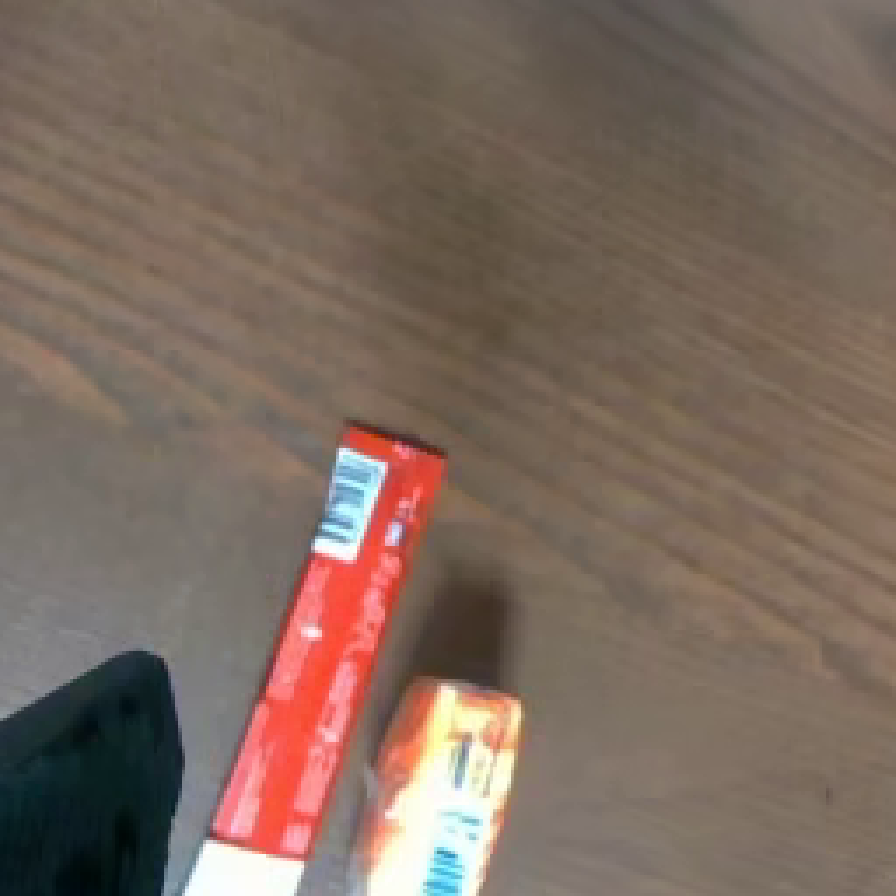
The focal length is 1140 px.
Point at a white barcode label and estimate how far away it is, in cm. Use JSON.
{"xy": [358, 477], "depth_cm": 35.2}
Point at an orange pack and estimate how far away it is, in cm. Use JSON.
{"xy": [435, 813], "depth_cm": 29.6}
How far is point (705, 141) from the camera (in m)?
0.429
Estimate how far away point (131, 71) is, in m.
0.371
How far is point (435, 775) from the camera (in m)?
0.299
